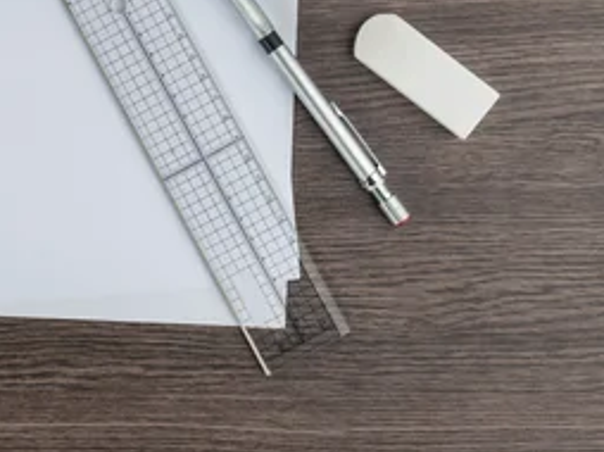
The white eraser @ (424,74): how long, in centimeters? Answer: 6.2
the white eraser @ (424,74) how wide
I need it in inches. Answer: 1.0
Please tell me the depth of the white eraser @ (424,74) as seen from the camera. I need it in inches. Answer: 31.1
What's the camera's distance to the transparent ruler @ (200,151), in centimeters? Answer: 80.2
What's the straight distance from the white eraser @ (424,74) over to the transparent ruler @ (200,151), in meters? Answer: 0.098
